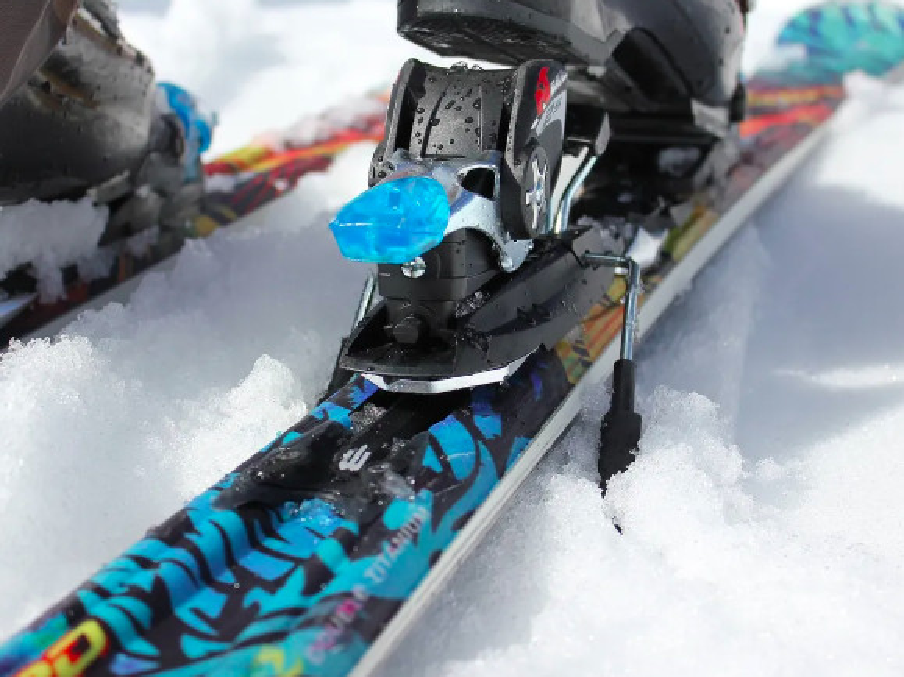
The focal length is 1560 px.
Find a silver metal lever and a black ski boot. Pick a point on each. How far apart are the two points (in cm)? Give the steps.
Silver metal lever: pixel (629, 295), depth ≈ 77.3 cm
Black ski boot: pixel (595, 25), depth ≈ 82.4 cm
Offset across the image ≈ 14.2 cm
Depth offset = 82.4 - 77.3 = 5.1 cm
Straight-line distance = √(offset across the image² + depth offset²) = √(14.2² + 5.1²) = 15.1 cm
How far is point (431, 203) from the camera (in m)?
0.686
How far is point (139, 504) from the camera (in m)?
0.724
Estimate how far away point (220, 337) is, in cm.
89.3
